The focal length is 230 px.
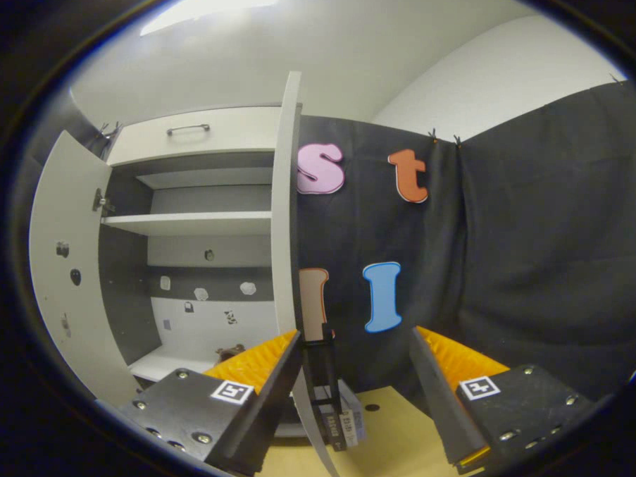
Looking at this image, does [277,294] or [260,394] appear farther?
[277,294]

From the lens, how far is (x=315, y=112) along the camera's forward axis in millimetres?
2328

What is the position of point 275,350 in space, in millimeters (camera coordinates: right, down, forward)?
(-29, 78, 123)

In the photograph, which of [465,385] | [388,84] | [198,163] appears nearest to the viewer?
[465,385]

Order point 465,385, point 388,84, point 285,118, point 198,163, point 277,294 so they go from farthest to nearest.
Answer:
point 388,84
point 198,163
point 285,118
point 277,294
point 465,385

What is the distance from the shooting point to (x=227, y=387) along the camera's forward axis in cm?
7.0

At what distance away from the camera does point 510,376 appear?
5.1 cm

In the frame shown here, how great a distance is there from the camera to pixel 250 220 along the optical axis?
1.556 ft

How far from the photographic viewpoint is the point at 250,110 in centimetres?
47.6

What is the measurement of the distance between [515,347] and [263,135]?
3.610 ft

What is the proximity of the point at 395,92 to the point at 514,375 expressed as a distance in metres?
2.733

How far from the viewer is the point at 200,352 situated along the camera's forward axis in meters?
0.590

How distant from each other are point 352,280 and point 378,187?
436 millimetres

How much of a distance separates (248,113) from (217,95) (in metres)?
1.783

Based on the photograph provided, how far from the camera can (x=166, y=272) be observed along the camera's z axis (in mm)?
628

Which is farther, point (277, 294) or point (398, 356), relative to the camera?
point (398, 356)

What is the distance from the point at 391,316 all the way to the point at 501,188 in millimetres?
755

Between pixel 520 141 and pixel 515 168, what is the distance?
146mm

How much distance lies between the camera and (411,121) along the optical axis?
165.9 cm

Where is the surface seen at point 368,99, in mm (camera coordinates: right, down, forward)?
(501, -1785, 2061)

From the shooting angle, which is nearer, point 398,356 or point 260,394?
point 260,394

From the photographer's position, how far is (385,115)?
2.162 m

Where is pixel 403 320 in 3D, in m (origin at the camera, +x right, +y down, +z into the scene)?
(0.346, 0.390, 0.833)
